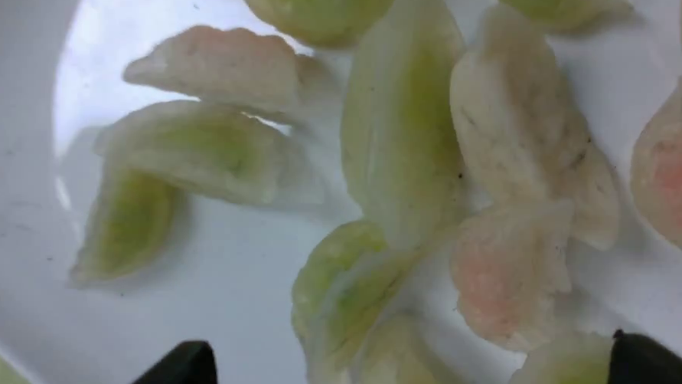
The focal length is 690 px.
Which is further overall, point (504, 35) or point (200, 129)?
point (200, 129)

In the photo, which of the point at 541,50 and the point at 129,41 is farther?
the point at 129,41

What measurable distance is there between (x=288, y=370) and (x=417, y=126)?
79 millimetres

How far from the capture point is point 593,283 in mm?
176

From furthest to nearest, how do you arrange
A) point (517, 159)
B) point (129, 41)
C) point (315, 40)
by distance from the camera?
point (129, 41), point (315, 40), point (517, 159)

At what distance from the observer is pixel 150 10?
20.5cm

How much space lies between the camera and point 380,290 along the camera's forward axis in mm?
174

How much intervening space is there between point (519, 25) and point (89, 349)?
15.1cm

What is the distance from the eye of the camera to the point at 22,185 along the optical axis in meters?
0.21

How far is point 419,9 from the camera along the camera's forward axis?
0.560ft

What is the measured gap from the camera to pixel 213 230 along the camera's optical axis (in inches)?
7.92

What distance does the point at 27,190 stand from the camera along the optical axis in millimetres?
213

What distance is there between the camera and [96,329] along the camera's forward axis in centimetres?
20.9

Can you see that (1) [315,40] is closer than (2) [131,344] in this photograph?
Yes

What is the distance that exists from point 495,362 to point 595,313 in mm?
29

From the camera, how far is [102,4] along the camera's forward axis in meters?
0.21

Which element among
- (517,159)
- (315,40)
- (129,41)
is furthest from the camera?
(129,41)

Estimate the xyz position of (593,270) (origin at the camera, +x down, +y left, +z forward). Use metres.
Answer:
(0.020, -0.065, 0.175)

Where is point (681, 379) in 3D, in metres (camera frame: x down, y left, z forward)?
(0.026, -0.047, 0.093)

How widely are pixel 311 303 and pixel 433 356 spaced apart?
0.04 m

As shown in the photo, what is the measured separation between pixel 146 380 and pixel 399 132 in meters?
0.09

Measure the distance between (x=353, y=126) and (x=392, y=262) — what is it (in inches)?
1.41

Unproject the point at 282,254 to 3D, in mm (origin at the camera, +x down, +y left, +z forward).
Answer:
(18, 16, 196)
